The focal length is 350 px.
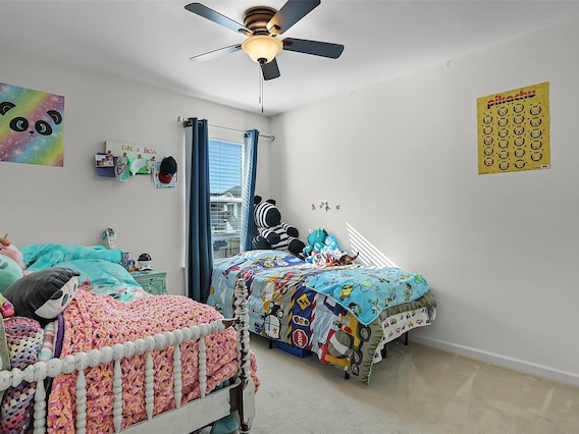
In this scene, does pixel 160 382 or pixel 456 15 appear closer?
pixel 160 382

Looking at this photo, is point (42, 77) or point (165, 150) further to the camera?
point (165, 150)

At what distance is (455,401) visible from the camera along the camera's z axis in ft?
7.20

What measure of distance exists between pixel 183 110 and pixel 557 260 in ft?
11.5

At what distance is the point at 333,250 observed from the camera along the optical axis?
369 centimetres

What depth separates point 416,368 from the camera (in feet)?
8.78

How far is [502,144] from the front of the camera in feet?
8.94

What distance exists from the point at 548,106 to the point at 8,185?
13.0ft

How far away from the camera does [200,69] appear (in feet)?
10.0

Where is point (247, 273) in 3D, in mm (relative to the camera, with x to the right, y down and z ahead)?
(-399, 532, 3310)

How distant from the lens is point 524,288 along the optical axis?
103 inches

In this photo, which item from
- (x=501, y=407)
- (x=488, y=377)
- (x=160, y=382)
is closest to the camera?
(x=160, y=382)

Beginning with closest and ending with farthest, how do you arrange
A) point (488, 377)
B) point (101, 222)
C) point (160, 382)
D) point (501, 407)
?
point (160, 382) → point (501, 407) → point (488, 377) → point (101, 222)

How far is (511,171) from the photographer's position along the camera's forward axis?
8.80 ft

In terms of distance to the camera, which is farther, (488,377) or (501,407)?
(488,377)

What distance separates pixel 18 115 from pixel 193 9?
1.79 metres

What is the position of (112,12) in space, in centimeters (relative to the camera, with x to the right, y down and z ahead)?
(-110, -127, 217)

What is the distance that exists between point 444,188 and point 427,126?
22.8 inches

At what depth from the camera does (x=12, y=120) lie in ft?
8.54

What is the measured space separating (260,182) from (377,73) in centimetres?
190

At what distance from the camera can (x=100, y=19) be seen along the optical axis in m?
2.24

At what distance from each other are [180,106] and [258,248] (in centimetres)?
173

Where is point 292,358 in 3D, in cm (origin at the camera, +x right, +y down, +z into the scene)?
(2, 116, 290)
